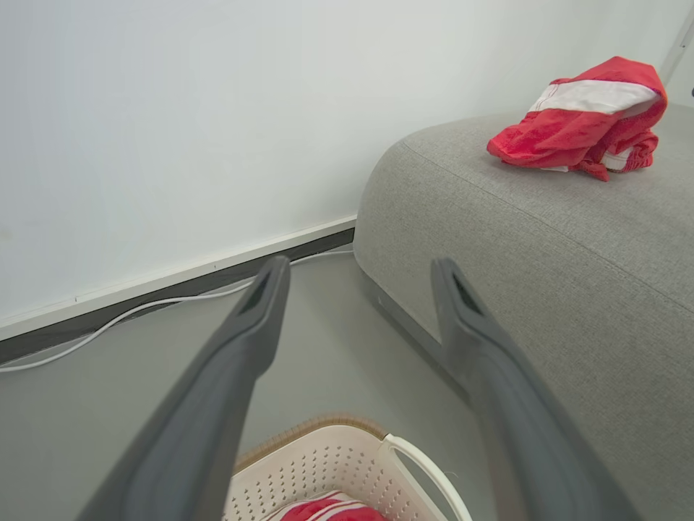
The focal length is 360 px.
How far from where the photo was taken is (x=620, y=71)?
302 millimetres

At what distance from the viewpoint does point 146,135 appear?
1.321ft

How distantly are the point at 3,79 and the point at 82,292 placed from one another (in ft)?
0.883

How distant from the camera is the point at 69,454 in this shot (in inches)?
14.72

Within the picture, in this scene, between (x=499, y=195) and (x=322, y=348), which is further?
(x=322, y=348)

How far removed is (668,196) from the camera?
0.340 metres

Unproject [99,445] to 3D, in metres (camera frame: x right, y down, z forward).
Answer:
(-0.275, 0.206, 0.387)

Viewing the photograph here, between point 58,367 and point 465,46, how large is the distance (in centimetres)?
79.7

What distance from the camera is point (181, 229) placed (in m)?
0.504

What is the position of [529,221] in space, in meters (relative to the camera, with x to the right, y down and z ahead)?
(0.177, -0.038, 0.338)

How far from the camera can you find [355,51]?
1.637ft

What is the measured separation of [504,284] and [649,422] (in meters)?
0.156

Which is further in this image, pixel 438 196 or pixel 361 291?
pixel 361 291

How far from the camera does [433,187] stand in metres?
0.406

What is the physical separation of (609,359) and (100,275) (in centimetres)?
58.1

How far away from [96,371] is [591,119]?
619mm

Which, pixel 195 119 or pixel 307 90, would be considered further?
pixel 307 90

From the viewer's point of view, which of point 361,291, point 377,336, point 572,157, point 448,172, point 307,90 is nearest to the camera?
point 572,157

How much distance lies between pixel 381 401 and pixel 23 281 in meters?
0.470

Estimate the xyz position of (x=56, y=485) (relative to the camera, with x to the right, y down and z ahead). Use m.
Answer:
(-0.299, 0.231, 0.351)

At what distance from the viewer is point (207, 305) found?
56.1 cm

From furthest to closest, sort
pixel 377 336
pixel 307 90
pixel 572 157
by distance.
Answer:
pixel 377 336 → pixel 307 90 → pixel 572 157

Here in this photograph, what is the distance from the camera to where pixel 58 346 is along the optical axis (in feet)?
1.519
